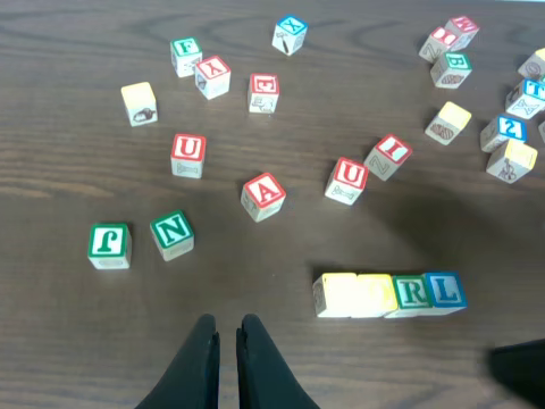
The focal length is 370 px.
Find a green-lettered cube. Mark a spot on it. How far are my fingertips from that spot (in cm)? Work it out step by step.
Where the fingertips would meet: pixel (221, 335), depth ≈ 9.5 cm
Green-lettered cube: pixel (110, 239), depth ≈ 30.5 cm
Ahead = object depth − fingertip depth = 30.5 − 9.5 = 21.0 cm
Right of the fingertips ≈ -9.4 cm
Down from the fingertips ≈ -0.5 cm
Distance = √(ahead² + right² + down²) = √(21.0² + (-9.4)² + (-0.5)²) = 23.0 cm
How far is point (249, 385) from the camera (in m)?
0.064
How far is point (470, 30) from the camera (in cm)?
47.7
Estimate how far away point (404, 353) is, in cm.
30.8
